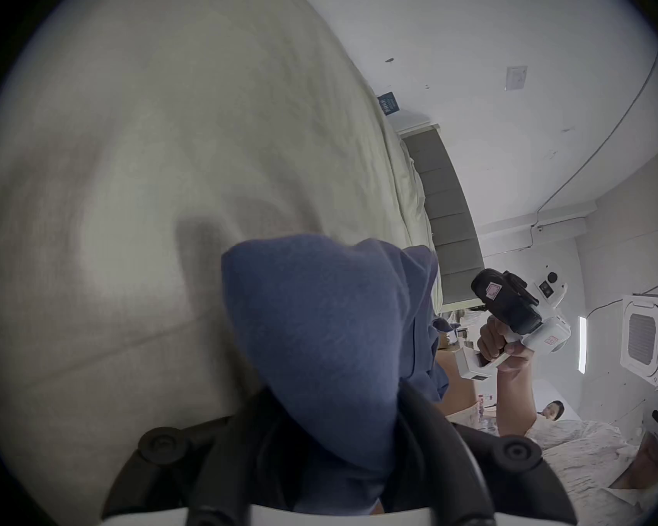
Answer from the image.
How far into the scene is the spot at [501, 325], counting from the camera? Report lengths in cm. Roughly is fine. 25
How far is the spot at [510, 242] from me, looking through this camera? Report lengths in cm. Roughly is fine. 414
please estimate depth for the spot at [399, 234]
Report lengths in cm. Roughly is fine. 44
Camera distance of the spot at [418, 100]? Report lengths in cm. Roughly is fine. 104
Let me know how far beyond the spot at [316, 166] the spot at [437, 160] sits along the viewing direction. Report lengths in cm. Roughly is fine. 98
Compute the norm of the vector from the spot at [437, 160] to the spot at [443, 236]. Report lengths in cm. Roughly is fine. 49
What's the depth of the spot at [443, 236] in this frame? Report lengths in cm. Roughly is fine. 110
Judging from the image, how far is the spot at [501, 325] from the spot at [418, 100]? Report lengths in cm. Roughly is fine. 138
